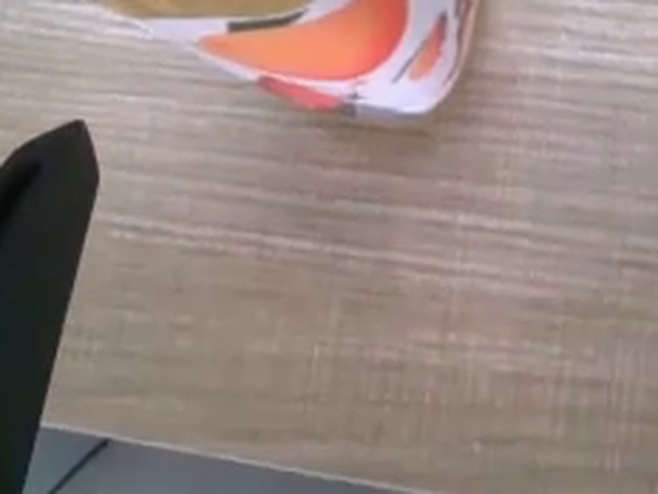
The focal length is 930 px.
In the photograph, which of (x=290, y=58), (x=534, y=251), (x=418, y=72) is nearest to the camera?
(x=290, y=58)

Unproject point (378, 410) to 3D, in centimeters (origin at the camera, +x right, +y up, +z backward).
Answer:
(1.4, -4.5, -25.9)

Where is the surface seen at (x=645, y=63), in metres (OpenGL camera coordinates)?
(0.085, 0.049, -0.243)

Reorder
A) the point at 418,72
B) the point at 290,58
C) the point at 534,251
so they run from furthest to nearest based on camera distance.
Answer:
the point at 534,251
the point at 418,72
the point at 290,58

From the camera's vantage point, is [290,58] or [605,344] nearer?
[290,58]

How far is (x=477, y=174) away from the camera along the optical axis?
0.830ft

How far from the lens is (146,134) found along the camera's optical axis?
281 millimetres

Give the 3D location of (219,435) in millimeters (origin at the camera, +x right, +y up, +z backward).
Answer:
(-30, -54, -271)

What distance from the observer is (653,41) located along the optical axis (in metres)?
0.242

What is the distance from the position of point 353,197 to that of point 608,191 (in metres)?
0.070

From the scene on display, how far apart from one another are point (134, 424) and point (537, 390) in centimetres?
11.7

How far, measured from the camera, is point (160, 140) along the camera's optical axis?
27.9 centimetres

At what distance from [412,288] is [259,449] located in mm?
63

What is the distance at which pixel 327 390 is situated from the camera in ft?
0.861

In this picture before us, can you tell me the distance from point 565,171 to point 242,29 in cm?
12.7

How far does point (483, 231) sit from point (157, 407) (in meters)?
0.107

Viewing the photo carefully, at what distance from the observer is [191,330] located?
27.4cm

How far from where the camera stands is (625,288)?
0.795 feet

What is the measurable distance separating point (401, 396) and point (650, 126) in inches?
3.89

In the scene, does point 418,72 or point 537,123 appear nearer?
point 418,72

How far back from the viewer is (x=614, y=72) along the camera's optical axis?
0.802 feet

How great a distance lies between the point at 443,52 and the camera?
0.699 ft
